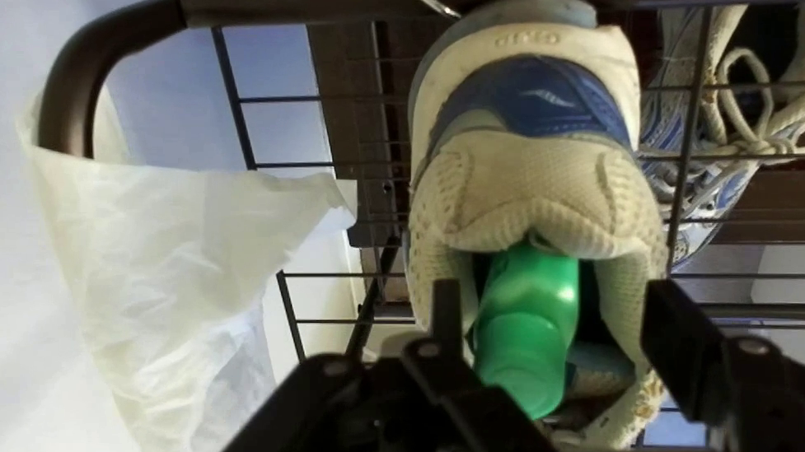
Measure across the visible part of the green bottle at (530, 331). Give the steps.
Real size ≈ 2.6 cm
Edges: (476, 321), (573, 339)
Apparent size = sqrt((573 - 476)^2 + (339 - 321)^2) = 99 px
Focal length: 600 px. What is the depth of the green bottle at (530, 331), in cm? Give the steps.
Distance = focal length * real size / apparent size = 600 * 2.6 / 99 = 15.8 cm
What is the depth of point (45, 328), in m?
0.56
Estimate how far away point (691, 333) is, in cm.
13.4
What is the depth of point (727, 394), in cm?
10.5
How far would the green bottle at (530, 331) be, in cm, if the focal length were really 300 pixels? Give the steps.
Distance = focal length * real size / apparent size = 300 * 2.6 / 99 = 7.9 cm
